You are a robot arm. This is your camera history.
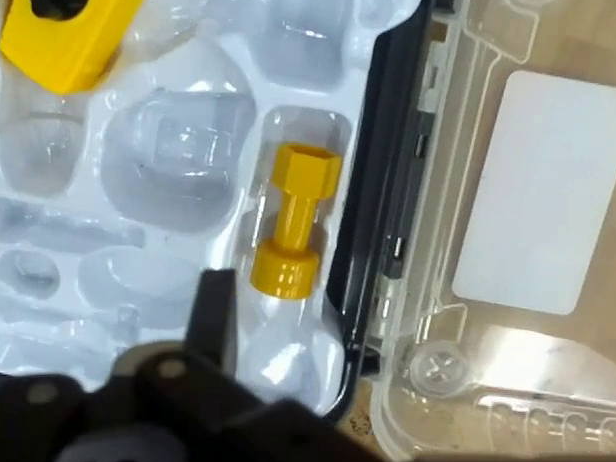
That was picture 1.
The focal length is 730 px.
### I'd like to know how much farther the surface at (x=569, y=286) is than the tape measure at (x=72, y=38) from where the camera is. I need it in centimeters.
7.7 cm.

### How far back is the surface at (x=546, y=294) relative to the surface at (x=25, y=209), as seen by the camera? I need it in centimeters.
5.0 cm.

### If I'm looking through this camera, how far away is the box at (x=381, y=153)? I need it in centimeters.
30.4 cm.

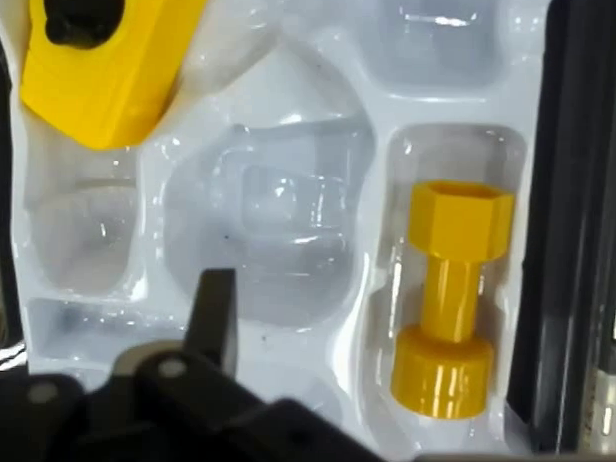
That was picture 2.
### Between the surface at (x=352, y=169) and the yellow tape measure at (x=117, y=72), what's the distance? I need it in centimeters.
7.5 cm.

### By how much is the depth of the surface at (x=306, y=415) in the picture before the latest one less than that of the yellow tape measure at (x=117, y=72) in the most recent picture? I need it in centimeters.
11.5 cm.

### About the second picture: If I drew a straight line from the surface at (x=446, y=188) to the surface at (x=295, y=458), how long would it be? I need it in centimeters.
12.1 cm.

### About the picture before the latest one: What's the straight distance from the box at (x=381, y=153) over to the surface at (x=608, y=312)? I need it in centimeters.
16.3 cm.

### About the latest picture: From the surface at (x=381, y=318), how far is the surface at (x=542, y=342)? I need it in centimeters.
4.5 cm.

